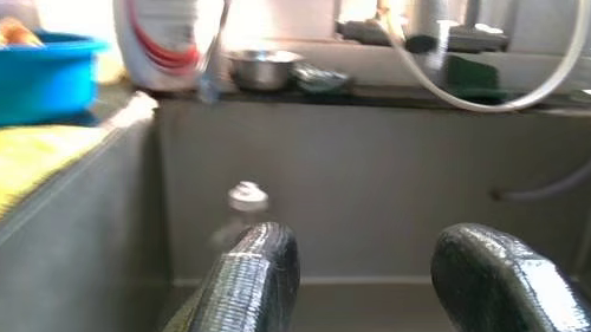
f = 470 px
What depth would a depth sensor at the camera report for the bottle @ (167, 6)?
Around 17.2 inches.
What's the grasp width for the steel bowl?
Something like 2.4 inches.
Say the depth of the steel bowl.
The camera is 18.8 inches from the steel bowl.
